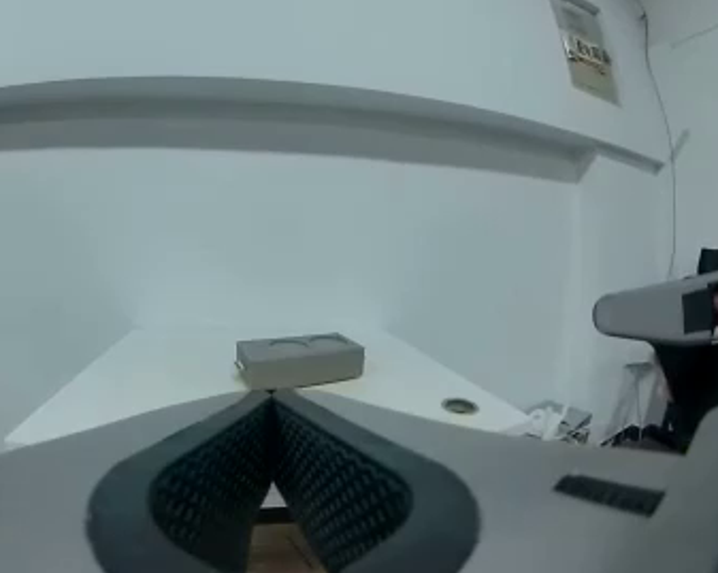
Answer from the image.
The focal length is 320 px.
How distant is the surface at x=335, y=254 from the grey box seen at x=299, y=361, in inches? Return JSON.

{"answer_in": 18.4}

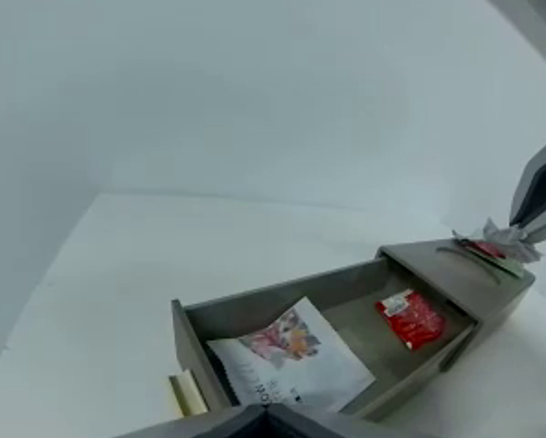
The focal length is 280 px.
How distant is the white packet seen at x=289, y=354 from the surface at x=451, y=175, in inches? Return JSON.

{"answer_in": 26.8}

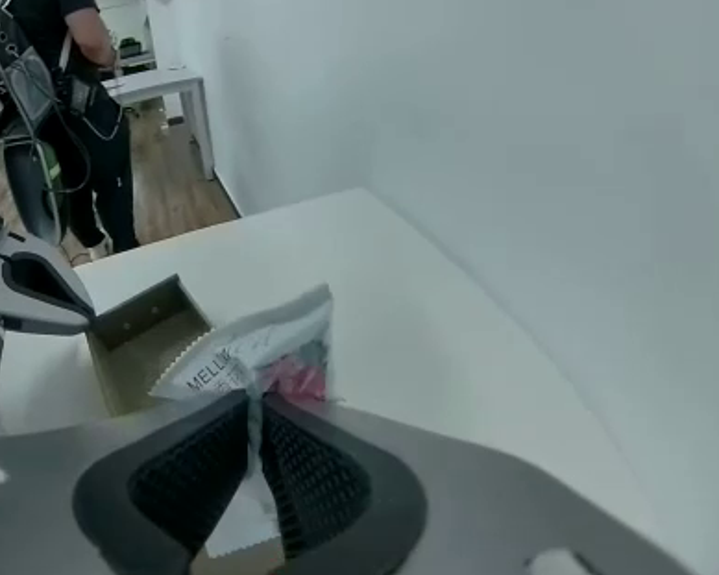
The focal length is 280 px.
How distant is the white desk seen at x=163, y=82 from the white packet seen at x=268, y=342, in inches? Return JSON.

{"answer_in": 76.9}

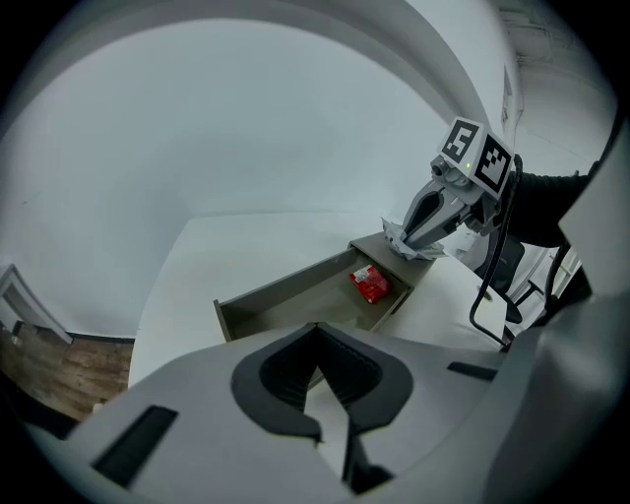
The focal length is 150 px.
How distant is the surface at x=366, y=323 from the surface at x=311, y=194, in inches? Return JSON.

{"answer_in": 16.4}

